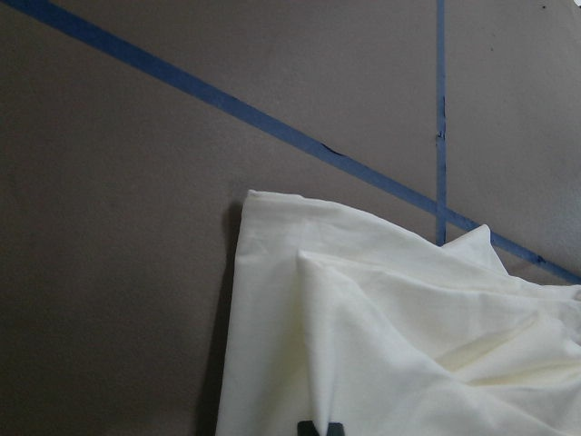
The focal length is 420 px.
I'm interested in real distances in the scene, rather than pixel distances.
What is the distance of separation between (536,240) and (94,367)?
1.123 feet

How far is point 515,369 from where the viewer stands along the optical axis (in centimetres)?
27.0

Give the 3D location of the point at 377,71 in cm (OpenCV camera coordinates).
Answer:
(5.7, -9.8, 27.7)

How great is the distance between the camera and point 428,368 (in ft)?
0.714

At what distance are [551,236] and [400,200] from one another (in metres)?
0.193

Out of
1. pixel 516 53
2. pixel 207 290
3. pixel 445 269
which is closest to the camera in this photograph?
pixel 207 290

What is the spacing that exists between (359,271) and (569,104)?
0.401m

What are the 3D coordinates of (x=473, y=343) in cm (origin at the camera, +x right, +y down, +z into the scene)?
(11.2, 7.6, 26.0)

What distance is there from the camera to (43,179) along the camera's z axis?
152 mm

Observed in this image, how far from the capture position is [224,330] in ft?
0.586

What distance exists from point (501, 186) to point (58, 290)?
31.8cm

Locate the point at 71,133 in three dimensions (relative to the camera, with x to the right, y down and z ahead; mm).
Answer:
(-84, -33, 161)

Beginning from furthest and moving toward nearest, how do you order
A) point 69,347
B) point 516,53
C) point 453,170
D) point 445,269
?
point 516,53, point 453,170, point 445,269, point 69,347

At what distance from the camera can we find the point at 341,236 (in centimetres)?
21.3

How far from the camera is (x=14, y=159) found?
14.8cm

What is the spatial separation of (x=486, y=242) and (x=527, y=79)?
0.722ft

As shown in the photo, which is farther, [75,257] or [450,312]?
[450,312]

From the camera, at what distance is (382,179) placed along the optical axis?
0.256 metres

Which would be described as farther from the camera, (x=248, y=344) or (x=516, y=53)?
(x=516, y=53)

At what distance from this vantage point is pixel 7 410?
0.432 feet

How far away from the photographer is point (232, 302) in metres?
0.182

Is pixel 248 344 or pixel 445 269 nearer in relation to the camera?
pixel 248 344

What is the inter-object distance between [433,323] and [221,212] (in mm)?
140
